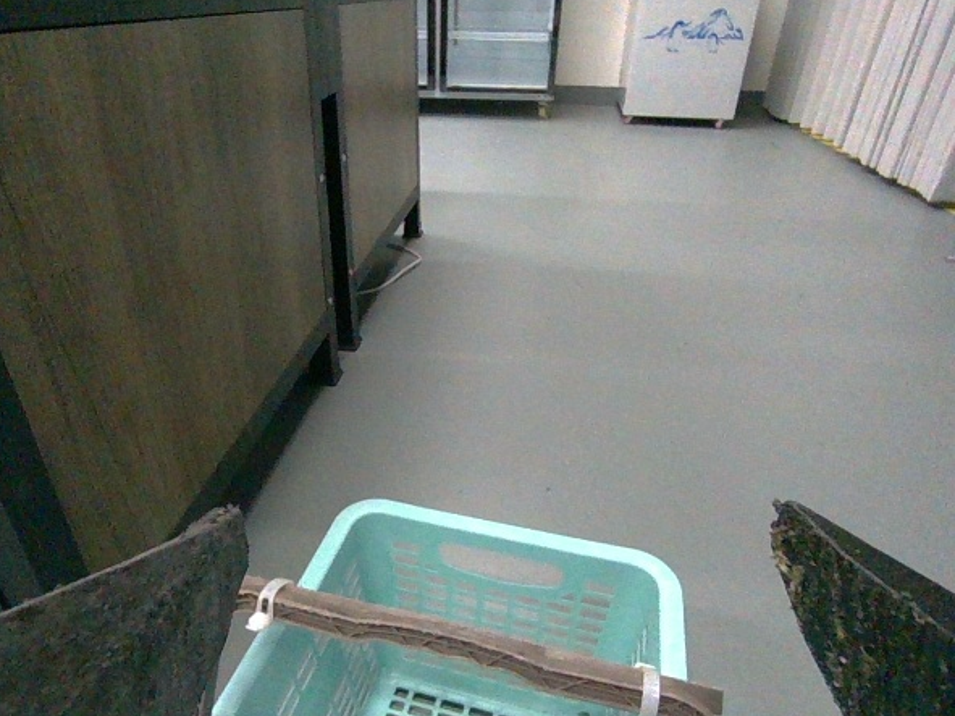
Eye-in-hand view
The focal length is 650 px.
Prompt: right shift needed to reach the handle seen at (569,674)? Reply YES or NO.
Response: YES.

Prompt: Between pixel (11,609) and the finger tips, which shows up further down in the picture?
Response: Pixel (11,609).

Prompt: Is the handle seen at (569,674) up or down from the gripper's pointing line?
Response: Down.

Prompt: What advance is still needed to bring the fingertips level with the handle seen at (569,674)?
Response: 4.4 inches.

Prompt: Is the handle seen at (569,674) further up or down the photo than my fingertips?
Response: Down.

